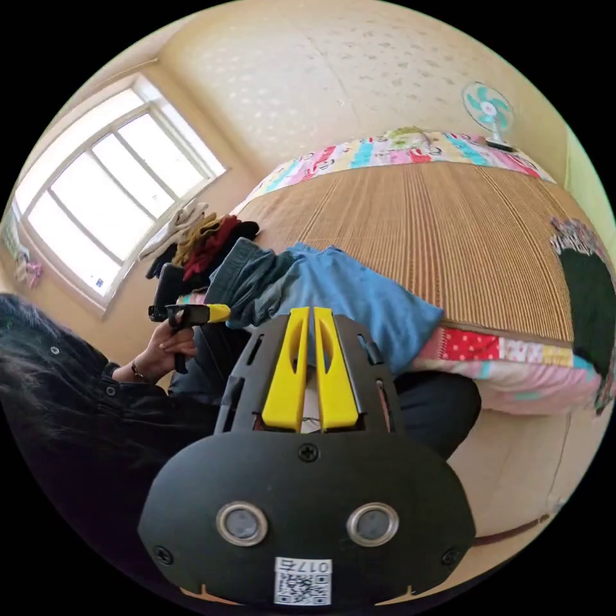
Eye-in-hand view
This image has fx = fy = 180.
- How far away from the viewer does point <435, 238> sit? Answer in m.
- I'd estimate 0.382 m.
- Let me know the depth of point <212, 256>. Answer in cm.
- 68.4 cm from the camera.
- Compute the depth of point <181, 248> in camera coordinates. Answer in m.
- Around 0.608 m.
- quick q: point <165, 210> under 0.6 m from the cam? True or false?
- False.
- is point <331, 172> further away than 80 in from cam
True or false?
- False.
